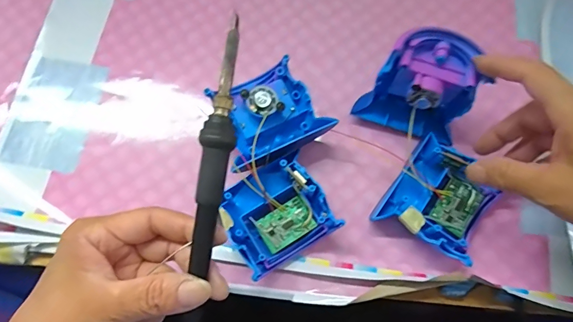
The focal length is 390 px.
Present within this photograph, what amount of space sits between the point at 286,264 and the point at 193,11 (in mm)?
272

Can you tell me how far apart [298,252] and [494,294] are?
0.562 feet

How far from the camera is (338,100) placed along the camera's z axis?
0.37 m

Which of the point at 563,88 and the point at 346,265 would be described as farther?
the point at 346,265

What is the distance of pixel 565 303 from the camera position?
30.5 cm

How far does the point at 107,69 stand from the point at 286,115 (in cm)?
18.4

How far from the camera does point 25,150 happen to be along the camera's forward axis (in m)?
0.35

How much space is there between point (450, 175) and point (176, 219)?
0.23m

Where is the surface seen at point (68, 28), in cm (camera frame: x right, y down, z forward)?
(-21.5, -13.2, 38.6)

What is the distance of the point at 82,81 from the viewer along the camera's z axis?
0.37 m

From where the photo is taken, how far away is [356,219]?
339mm

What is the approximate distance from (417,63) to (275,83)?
0.398 feet

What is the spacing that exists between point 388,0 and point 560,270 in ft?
0.98

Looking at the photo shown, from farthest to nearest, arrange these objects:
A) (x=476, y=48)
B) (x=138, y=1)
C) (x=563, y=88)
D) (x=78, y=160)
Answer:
(x=138, y=1), (x=78, y=160), (x=476, y=48), (x=563, y=88)

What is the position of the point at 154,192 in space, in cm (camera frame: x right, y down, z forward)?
(-11.7, 2.7, 34.4)

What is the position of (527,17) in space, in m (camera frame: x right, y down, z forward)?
(0.238, -0.142, 0.386)

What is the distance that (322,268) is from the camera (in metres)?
0.32

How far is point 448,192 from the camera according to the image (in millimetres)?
329

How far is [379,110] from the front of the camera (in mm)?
358

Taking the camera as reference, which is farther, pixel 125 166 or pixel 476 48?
pixel 125 166

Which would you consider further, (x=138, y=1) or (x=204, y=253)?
(x=138, y=1)

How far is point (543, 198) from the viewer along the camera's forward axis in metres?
0.24

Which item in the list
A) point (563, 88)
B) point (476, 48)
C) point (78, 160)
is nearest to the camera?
point (563, 88)
